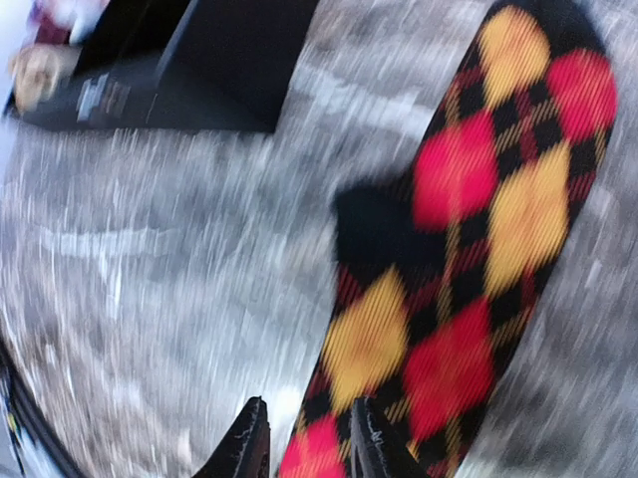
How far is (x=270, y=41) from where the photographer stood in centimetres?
15.2

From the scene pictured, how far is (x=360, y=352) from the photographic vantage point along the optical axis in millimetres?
131

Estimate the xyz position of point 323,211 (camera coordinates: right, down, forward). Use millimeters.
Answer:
(6, -13, 154)

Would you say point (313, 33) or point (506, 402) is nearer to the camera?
point (506, 402)

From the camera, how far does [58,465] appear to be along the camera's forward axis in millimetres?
242

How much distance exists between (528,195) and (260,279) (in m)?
0.124

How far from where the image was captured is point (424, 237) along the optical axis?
128 mm

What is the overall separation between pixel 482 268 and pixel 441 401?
54 mm

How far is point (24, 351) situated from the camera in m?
0.295

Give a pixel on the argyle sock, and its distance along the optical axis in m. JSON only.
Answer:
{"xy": [454, 249], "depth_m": 0.121}

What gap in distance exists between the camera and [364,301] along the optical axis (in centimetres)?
13.4

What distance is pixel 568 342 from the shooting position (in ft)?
0.332

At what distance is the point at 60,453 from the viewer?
240 millimetres

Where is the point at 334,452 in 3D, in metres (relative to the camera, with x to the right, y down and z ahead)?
(0.011, 0.092, 0.127)

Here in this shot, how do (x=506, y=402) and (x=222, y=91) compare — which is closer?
(x=506, y=402)

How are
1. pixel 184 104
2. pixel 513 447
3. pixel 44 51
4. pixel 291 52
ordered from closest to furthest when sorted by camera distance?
pixel 513 447
pixel 184 104
pixel 291 52
pixel 44 51

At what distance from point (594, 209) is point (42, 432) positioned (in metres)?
0.502

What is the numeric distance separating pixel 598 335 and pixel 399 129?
12.2 centimetres
